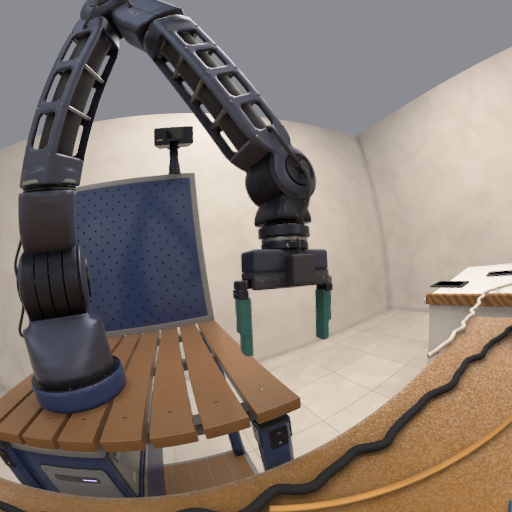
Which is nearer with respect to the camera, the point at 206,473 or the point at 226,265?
the point at 206,473

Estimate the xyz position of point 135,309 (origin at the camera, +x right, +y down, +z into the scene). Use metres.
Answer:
(-0.432, 0.192, 0.713)

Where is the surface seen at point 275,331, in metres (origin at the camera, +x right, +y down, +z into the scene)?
(0.204, 0.791, 2.265)

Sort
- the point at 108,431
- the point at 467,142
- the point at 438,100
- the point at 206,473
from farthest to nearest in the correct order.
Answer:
the point at 438,100
the point at 467,142
the point at 206,473
the point at 108,431

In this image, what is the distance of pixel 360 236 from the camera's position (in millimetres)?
2834

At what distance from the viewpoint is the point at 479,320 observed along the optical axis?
415 mm

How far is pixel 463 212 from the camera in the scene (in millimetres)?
1764

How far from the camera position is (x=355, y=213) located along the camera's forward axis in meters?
2.84

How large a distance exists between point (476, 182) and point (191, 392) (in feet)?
11.75

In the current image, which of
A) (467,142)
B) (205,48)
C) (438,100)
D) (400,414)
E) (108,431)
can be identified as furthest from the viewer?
(438,100)

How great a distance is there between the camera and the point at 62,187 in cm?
25.0

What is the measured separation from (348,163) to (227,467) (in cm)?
350.6

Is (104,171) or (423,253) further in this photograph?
(423,253)

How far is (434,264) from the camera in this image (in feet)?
7.33

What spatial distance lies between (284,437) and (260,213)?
335 millimetres

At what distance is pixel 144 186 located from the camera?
0.76m

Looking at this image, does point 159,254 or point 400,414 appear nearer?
point 400,414

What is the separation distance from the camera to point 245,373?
1.179 feet

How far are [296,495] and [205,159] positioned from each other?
2434mm

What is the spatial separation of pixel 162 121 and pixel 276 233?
2469 mm

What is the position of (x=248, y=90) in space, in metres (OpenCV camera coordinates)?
(-0.010, -0.229, 0.253)

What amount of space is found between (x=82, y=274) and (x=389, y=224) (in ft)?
11.24

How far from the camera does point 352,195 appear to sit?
9.362ft
